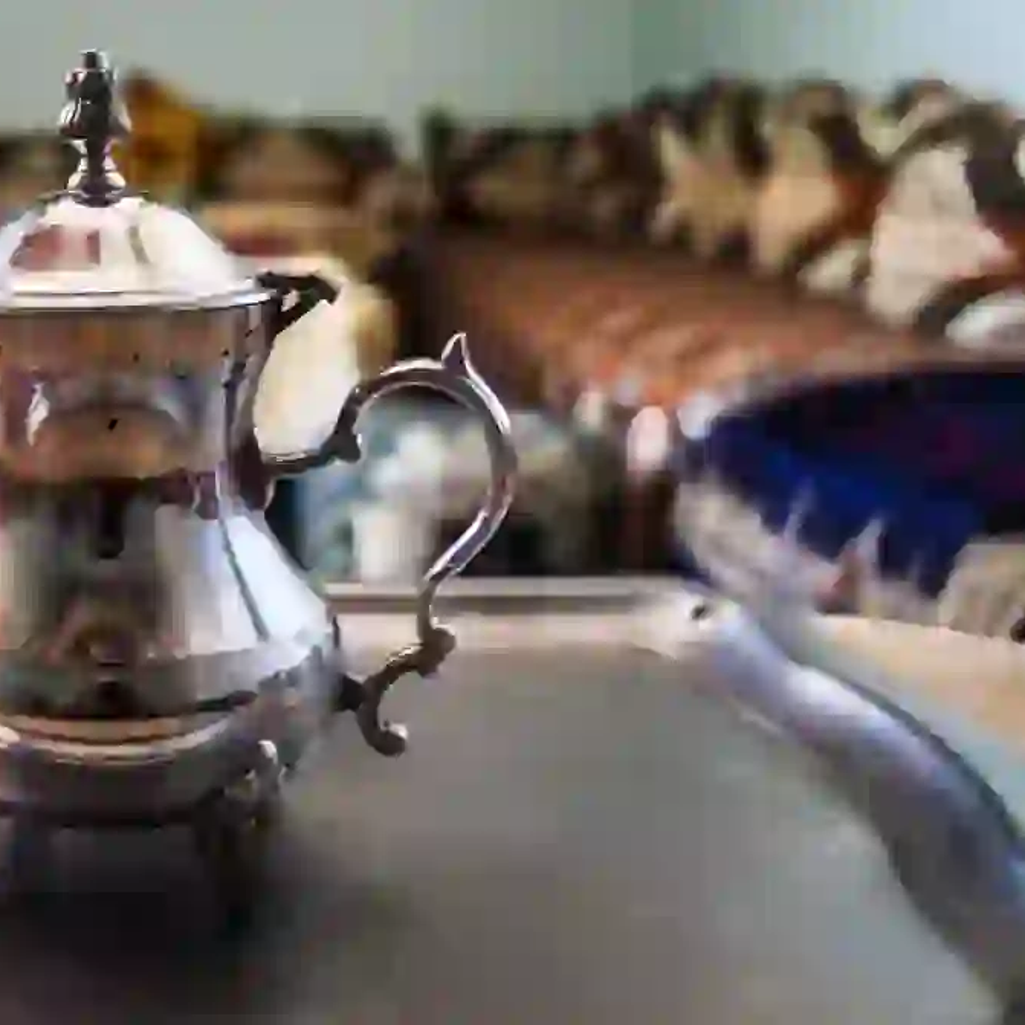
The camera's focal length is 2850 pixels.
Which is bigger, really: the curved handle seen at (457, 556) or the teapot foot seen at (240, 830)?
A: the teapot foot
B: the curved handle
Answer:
B
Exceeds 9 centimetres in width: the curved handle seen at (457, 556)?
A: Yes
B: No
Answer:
B
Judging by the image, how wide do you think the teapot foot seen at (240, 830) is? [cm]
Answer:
2.0 centimetres
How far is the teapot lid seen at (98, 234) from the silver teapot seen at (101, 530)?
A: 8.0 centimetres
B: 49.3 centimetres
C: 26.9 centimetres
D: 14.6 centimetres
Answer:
A
